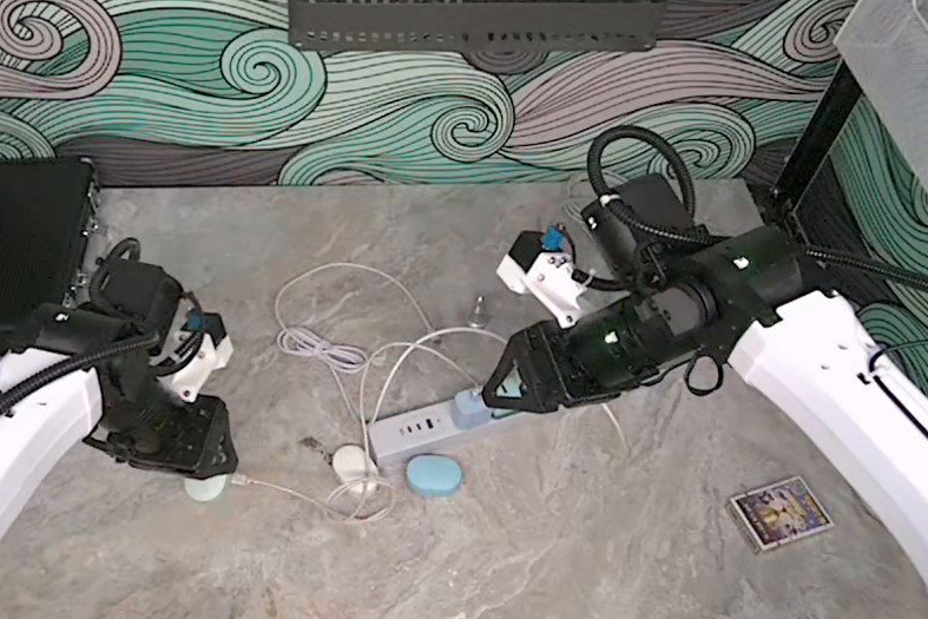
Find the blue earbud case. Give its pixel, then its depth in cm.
(430, 475), 93.6 cm
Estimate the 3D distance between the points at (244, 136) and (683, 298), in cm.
78.2
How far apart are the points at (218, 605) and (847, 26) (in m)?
0.935
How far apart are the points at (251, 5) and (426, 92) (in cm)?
25.9
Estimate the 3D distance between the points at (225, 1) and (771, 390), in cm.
77.8
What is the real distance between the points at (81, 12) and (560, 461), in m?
0.788
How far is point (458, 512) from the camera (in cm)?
92.5
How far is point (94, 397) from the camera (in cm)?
58.1
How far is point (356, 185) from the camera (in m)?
1.258
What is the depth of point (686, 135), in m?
1.213
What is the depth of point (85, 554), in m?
0.899
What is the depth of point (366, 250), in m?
1.167
